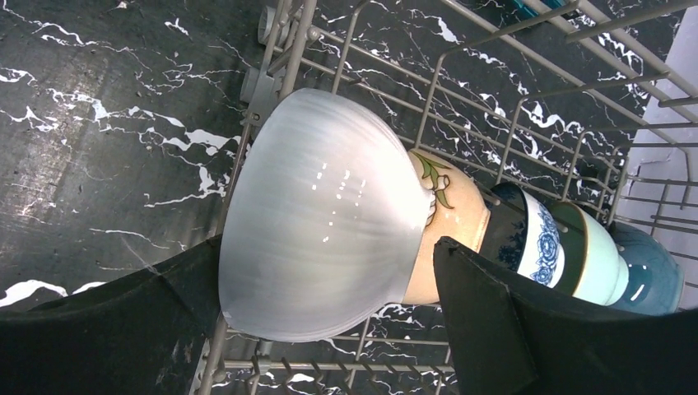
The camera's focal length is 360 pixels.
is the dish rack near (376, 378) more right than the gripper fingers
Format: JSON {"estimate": true}
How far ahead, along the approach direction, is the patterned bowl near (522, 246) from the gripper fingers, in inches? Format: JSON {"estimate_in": 2.1}
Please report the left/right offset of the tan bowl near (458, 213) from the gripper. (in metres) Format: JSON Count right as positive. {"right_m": 0.076}
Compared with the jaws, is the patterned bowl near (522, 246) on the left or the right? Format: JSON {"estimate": "right"}
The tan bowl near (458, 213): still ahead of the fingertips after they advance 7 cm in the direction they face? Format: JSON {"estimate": false}
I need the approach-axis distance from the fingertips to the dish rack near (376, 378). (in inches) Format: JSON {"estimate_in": 0.7}
